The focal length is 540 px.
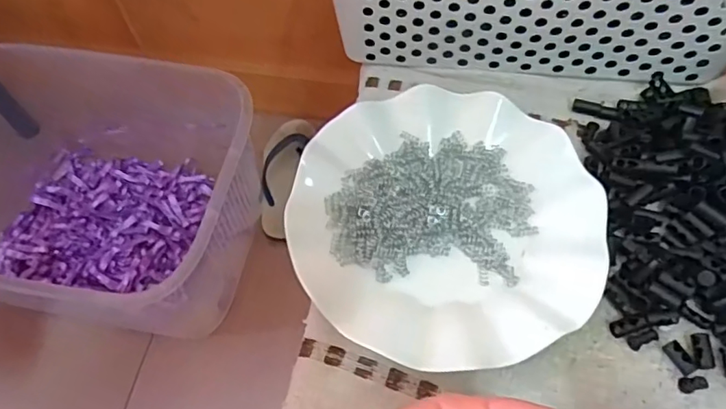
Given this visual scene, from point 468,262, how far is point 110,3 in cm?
75.5

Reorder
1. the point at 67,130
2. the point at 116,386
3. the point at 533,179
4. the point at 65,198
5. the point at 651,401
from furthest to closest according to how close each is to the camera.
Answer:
the point at 67,130, the point at 65,198, the point at 116,386, the point at 533,179, the point at 651,401

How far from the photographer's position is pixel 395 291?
317mm

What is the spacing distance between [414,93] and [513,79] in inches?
3.07

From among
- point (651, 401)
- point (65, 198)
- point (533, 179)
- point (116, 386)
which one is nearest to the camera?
point (651, 401)

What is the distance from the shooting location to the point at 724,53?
35.2 centimetres

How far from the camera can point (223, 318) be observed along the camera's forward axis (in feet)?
2.684

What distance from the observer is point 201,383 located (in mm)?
793

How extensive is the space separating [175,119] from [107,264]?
0.925 ft

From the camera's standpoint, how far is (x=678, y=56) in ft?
1.182

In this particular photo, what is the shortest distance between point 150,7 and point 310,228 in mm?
685

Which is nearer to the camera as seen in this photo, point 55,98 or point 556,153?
point 556,153

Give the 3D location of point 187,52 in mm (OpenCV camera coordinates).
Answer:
(-302, -261, 922)

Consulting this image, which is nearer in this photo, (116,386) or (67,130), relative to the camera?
(116,386)

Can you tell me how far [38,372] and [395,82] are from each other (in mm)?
708

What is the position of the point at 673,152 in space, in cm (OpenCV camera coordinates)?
(19.2, -3.2, 33.4)

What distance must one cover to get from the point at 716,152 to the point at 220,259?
67.0 cm

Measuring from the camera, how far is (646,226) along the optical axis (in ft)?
1.080

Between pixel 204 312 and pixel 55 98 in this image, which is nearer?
pixel 204 312

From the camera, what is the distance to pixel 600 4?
1.084ft

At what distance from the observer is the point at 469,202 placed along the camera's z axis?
342 millimetres

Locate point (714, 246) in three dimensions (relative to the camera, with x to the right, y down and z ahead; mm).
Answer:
(203, 24, 313)

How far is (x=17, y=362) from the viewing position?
802 mm
